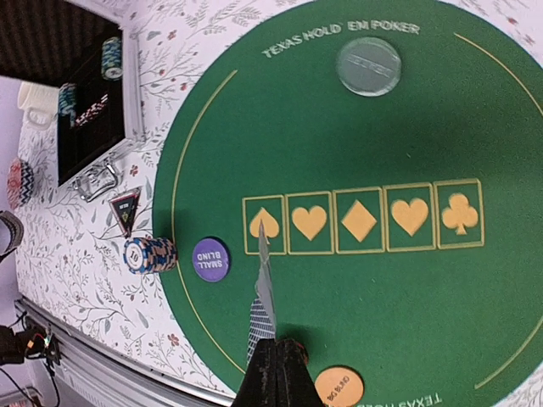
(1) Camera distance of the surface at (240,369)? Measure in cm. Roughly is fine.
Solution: 28cm
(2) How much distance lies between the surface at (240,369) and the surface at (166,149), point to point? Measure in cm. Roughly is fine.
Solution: 27cm
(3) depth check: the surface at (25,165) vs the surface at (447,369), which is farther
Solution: The surface at (25,165)
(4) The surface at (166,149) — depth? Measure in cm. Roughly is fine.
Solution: 33cm
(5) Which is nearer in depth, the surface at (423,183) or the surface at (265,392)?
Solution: The surface at (265,392)
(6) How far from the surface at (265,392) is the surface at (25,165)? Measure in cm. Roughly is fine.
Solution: 66cm
